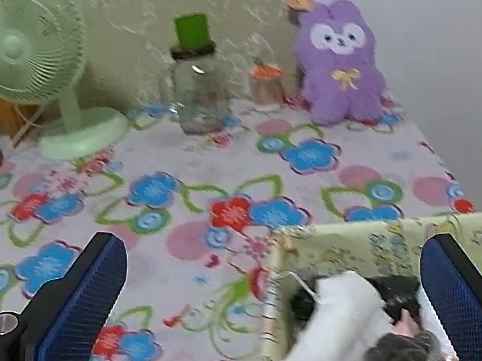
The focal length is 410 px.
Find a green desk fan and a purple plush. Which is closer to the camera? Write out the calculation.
Green desk fan: pixel (25, 51), depth ≈ 49.1 cm
Purple plush: pixel (339, 64), depth ≈ 64.0 cm
Comparison: 49.1 < 64.0
Closer: green desk fan
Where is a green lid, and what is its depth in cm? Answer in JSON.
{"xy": [192, 31], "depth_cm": 60.1}
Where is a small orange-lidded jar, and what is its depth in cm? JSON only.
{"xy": [266, 87], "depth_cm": 69.5}
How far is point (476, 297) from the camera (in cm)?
8.1
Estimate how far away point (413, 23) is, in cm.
73.8
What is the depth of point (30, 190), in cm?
53.9
